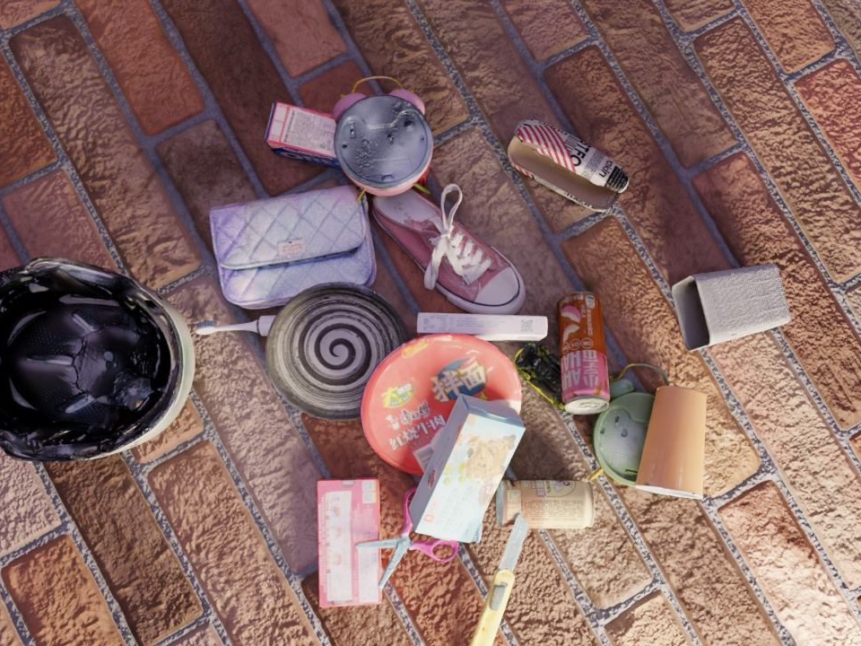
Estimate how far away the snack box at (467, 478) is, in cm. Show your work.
Edge pixels: (493, 401), (435, 537)
True size across the view ≈ 17.6 cm
Size in pixels = √((493 − 435)² + (537 − 401)²) = 148 px
Focal length ≈ 820 px
Depth = focal length × true size / size in pixels = 820 × 17.6 / 148 = 97.5 cm
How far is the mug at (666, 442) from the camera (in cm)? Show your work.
Edge pixels: (685, 387), (668, 495)
True size across the view ≈ 12.8 cm
Size in pixels = √((685 − 668)² + (495 − 387)²) = 109 px
Depth = focal length × true size / size in pixels = 820 × 12.8 / 109 = 96.3 cm
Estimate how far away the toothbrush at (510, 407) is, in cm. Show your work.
Edge pixels: (487, 394), (480, 541)
True size across the view ≈ 18.5 cm
Size in pixels = √((487 − 480)² + (541 − 394)²) = 147 px
Depth = focal length × true size / size in pixels = 820 × 18.5 / 147 = 103.2 cm
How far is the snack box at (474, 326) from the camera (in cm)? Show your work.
Edge pixels: (416, 325), (548, 329)
True size across the view ≈ 16.4 cm
Size in pixels = √((548 − 416)² + (329 − 325)²) = 132 px
Depth = focal length × true size / size in pixels = 820 × 16.4 / 132 = 101.9 cm
